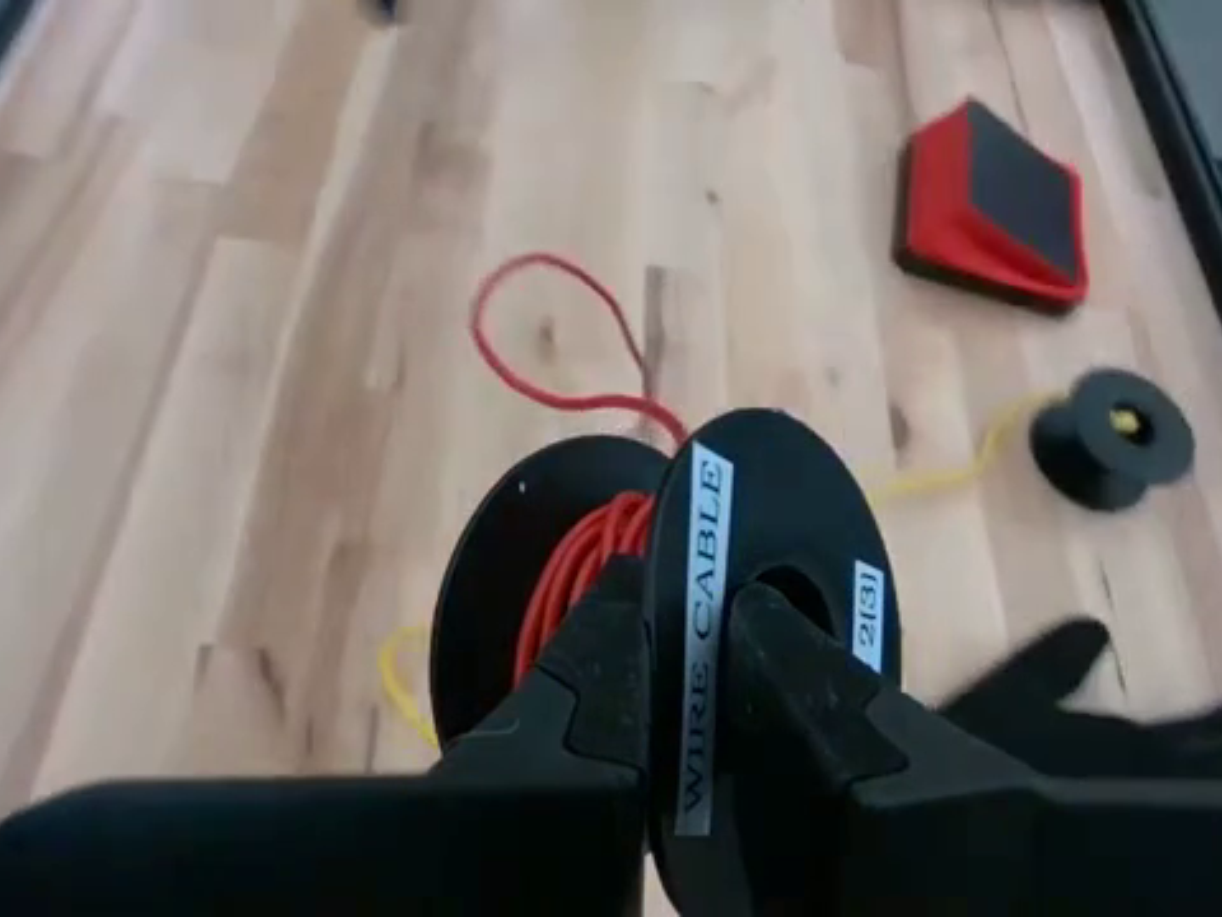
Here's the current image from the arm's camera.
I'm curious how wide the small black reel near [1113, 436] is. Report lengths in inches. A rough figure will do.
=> 3 inches
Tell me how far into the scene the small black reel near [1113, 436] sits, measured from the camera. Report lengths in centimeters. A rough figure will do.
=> 41 centimeters
